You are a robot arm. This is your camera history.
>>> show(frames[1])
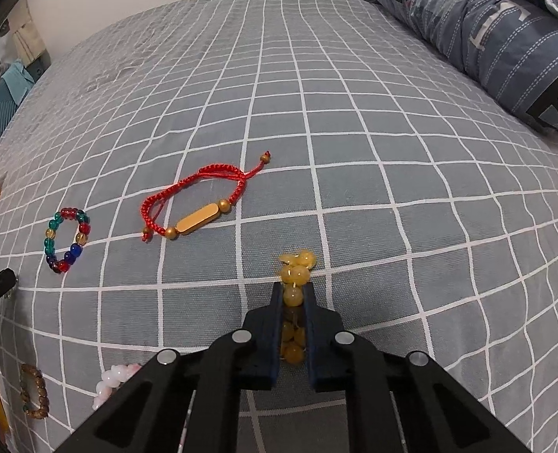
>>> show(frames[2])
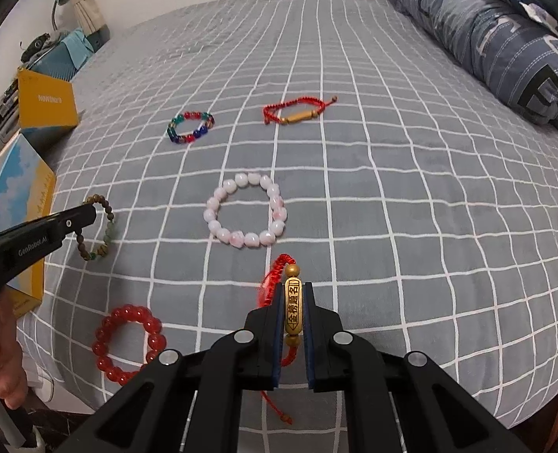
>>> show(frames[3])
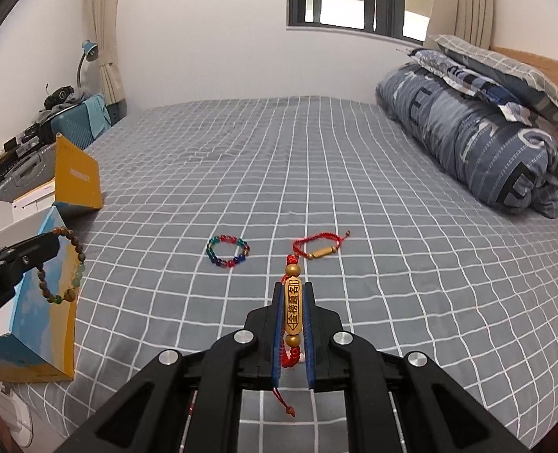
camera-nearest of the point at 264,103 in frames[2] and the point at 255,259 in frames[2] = the point at 255,259 in frames[2]
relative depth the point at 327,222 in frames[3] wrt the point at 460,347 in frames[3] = 19.7 centimeters
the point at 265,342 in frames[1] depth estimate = 7.1 centimeters
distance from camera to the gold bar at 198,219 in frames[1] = 13.9 centimeters
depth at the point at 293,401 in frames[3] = 18.0 centimeters
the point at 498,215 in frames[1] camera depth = 12.9 centimeters
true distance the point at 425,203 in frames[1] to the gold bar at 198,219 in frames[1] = 14.7 centimeters
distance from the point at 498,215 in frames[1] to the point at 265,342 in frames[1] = 18.9 centimeters
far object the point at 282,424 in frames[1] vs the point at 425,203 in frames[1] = the point at 425,203 in frames[1]
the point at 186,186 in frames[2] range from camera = 22.0 centimeters
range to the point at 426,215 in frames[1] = 13.6 centimeters
